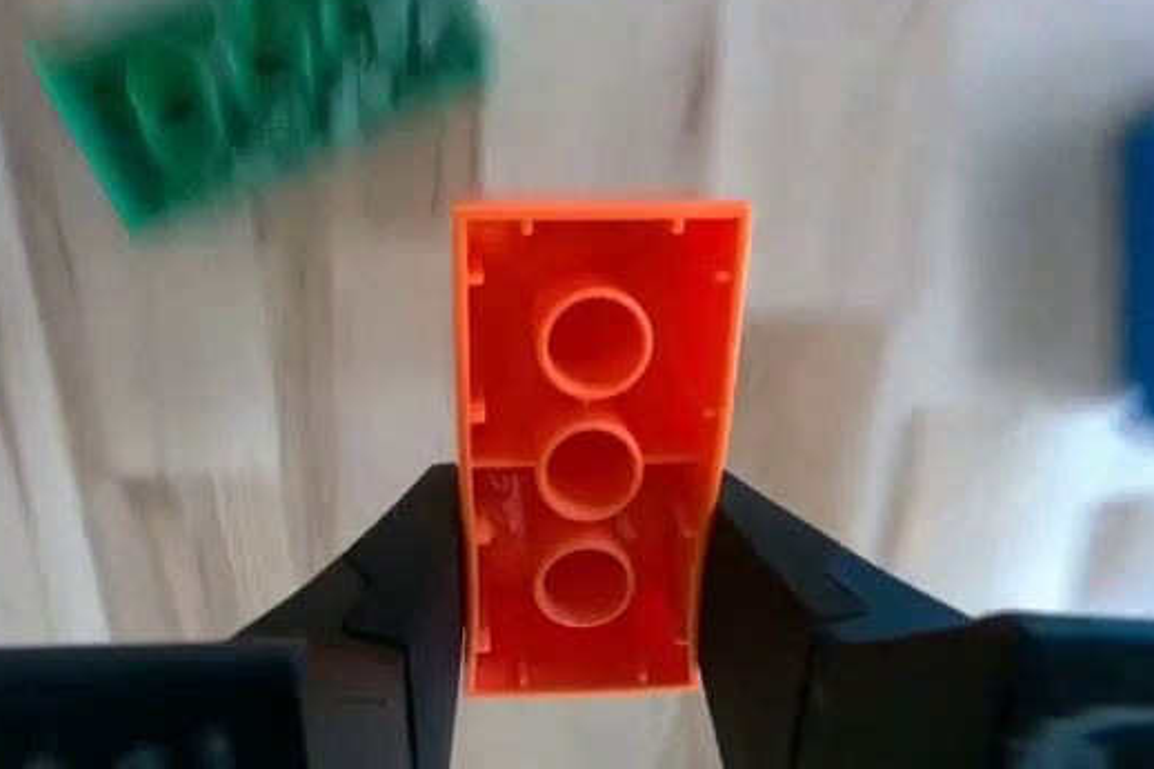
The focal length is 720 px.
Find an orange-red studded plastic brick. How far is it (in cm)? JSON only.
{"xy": [597, 281], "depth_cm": 7.9}
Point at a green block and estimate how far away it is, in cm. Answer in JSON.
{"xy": [265, 72], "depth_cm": 11.3}
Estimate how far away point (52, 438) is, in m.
0.15
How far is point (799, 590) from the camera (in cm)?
6.7
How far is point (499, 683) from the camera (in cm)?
9.2
